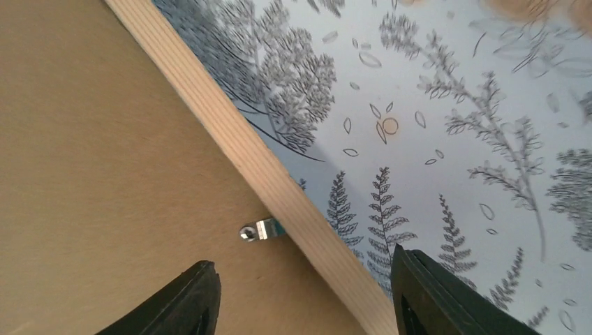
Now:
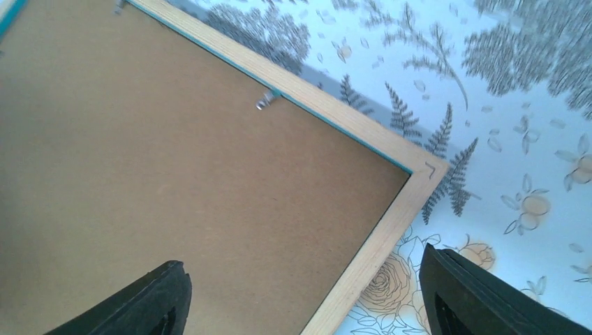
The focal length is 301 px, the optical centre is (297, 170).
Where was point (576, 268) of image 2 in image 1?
out of view
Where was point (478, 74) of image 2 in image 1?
[566, 210]
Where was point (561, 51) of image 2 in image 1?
out of view
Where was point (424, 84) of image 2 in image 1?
[493, 211]
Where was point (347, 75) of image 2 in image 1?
[386, 167]
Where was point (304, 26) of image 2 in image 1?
[328, 61]
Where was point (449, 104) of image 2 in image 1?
[519, 250]
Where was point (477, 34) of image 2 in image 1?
[575, 153]
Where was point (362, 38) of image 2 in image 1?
[418, 110]
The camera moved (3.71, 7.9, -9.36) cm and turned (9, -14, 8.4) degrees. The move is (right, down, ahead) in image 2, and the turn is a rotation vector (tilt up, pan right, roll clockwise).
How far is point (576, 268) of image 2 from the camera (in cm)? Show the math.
In image 1: out of view, so can't triangulate
Depth ≈ 16.1 cm
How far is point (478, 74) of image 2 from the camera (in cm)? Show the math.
In image 1: (566, 210)
Lens distortion: small
Corrected for the turn = (566, 210) rotated by (-9, 14, -8.4) degrees = (761, 220)
Parallax in x = 761 − 478 = 283 px
Pixels from centre = 761 − 297 = 464 px
Depth = (focal length × move right − pixels from centre × move ahead) ÷ parallax = (301 × 3.71 − 464 × (-9.36)) ÷ 283 = (1116.71 − (-4343.04)) ÷ 283 = 5459.75 ÷ 283 = 19.3 cm
